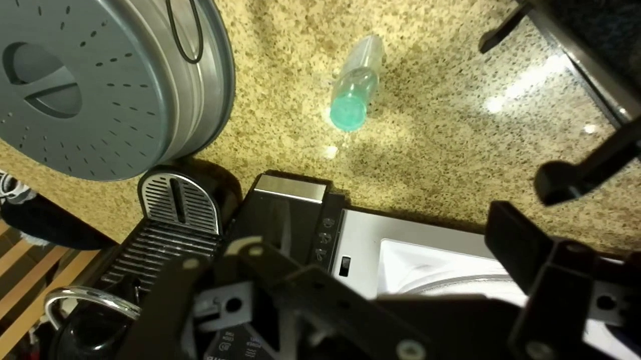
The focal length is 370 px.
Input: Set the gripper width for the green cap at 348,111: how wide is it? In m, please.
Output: It measures about 0.022 metres.
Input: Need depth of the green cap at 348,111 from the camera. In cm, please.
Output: That's 22.8 centimetres.
